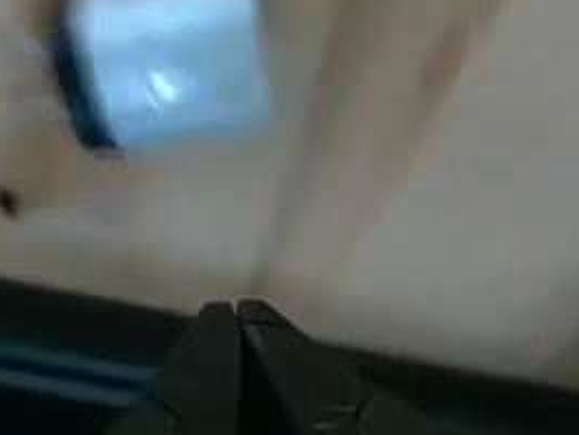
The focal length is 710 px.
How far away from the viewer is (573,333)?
20.9cm

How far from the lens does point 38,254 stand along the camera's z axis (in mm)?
176

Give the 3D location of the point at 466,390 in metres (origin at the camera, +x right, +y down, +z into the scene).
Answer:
(0.047, 0.048, 0.206)

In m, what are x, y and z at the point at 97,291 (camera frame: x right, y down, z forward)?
(-0.052, 0.020, 0.187)

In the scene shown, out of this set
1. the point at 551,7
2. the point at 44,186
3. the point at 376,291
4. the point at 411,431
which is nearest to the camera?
the point at 411,431

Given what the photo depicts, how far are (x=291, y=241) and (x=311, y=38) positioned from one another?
56mm

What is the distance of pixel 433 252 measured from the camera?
0.184 metres

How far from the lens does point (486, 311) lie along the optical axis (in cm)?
20.0

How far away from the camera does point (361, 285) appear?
0.626 ft

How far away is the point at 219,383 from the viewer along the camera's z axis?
75mm

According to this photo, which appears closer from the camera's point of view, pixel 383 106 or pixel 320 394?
pixel 320 394

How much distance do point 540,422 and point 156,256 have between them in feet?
0.378

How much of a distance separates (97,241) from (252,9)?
0.077 metres

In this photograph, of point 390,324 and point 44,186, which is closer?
point 44,186

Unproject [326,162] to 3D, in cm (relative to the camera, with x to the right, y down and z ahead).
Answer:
(0.8, -1.2, 16.2)

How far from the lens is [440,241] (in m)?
0.181

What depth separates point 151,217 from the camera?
17.0cm

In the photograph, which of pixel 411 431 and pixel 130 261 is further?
pixel 130 261

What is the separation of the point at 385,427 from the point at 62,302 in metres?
0.128

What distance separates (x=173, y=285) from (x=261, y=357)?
0.353 ft

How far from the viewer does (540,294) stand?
19.7cm

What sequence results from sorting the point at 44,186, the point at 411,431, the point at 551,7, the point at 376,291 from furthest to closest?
1. the point at 376,291
2. the point at 44,186
3. the point at 551,7
4. the point at 411,431

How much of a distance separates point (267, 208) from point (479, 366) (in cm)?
8.8
